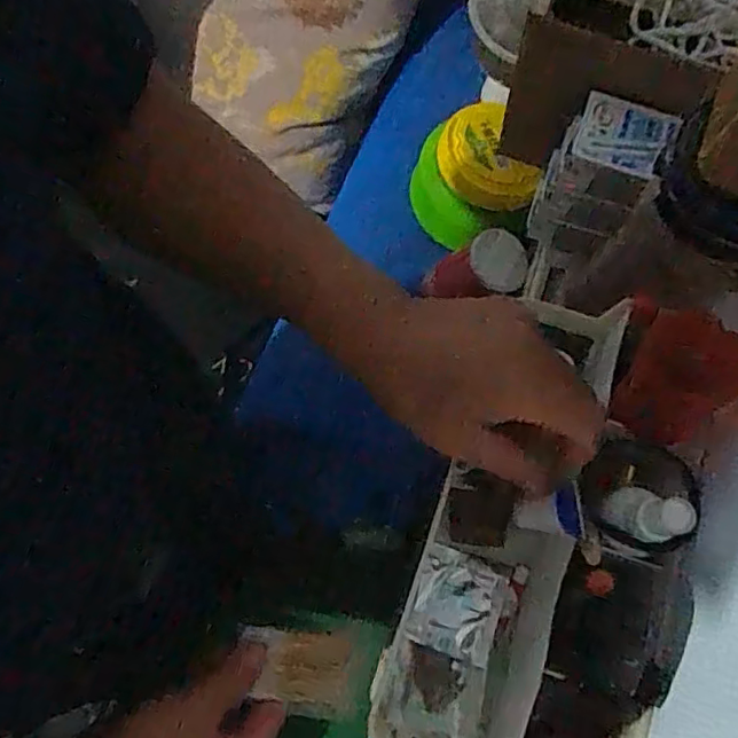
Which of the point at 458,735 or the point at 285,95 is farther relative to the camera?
the point at 285,95

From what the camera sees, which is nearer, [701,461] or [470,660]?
[701,461]

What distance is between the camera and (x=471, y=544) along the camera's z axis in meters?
0.444

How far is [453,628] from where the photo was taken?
435 mm

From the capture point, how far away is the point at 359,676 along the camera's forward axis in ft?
1.418

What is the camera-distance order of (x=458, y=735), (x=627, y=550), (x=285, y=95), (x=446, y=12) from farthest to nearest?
1. (x=285, y=95)
2. (x=446, y=12)
3. (x=458, y=735)
4. (x=627, y=550)

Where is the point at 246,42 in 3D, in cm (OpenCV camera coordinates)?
(-17.9, -47.9, 96.7)

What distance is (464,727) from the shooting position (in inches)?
16.14

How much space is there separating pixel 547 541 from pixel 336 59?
31.08 inches

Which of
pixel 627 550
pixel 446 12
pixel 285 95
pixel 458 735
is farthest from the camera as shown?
pixel 285 95

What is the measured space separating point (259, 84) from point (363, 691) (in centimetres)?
86.1

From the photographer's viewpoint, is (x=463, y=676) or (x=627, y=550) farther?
(x=463, y=676)

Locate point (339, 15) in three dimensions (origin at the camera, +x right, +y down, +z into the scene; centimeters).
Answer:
(-4.1, -49.6, 92.4)

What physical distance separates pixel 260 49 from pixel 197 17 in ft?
0.338

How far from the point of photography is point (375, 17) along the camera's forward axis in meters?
0.914

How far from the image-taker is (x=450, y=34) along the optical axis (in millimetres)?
904

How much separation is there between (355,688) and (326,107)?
81.8cm

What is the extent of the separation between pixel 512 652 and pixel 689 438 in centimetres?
17.5

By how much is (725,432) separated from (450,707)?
0.236 meters

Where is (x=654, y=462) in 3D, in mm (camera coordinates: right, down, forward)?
(168, 55, 386)

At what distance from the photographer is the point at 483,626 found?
0.432 metres

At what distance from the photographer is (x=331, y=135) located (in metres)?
1.004

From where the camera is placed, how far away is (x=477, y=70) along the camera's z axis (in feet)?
3.020
